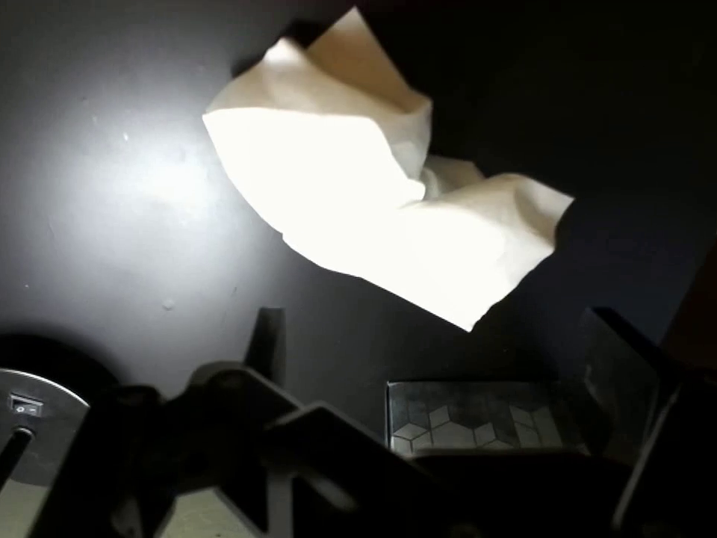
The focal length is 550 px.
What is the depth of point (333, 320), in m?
0.34
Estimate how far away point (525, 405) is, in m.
0.34
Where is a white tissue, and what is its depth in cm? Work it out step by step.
Pixel: (396, 217)
Opposite edges: (253, 67), (508, 291)
Apparent size = √((508 − 253)² + (291 − 67)²) = 339 px
True size ≈ 15.8 cm
Distance = focal length × true size / apparent size = 550 × 15.8 / 339 = 25.6 cm
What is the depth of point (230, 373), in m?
0.12
